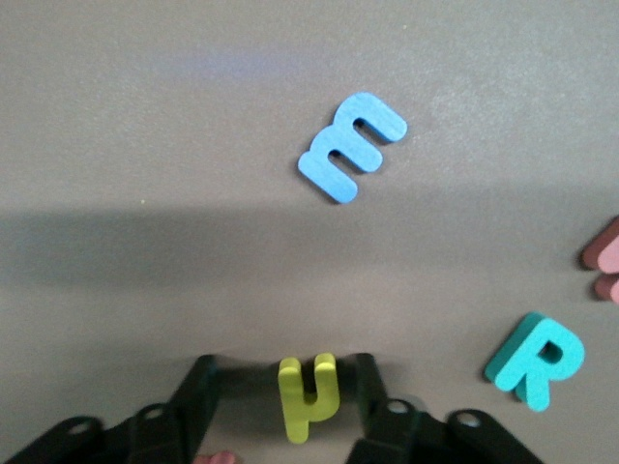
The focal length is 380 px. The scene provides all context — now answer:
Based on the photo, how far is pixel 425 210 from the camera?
14.2 cm

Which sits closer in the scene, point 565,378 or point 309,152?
point 309,152

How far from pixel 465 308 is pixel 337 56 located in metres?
0.11

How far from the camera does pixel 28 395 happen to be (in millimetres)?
154

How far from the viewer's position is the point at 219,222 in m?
0.14

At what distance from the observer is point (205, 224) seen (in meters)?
0.14

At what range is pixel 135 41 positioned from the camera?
133 mm

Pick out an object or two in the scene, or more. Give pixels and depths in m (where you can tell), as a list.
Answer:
- small yellow letter (308, 395): 0.151 m
- red letter (607, 259)

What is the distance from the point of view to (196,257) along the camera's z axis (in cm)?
14.5

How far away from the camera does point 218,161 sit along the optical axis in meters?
0.14

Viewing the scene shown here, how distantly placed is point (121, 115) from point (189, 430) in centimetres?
11.3

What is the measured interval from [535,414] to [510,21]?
0.510 ft

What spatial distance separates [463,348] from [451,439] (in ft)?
0.18

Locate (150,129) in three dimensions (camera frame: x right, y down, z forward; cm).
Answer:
(-6.0, -3.9, 13.7)

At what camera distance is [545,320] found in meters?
0.14

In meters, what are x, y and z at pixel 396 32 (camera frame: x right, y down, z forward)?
(0.030, -0.072, 0.133)
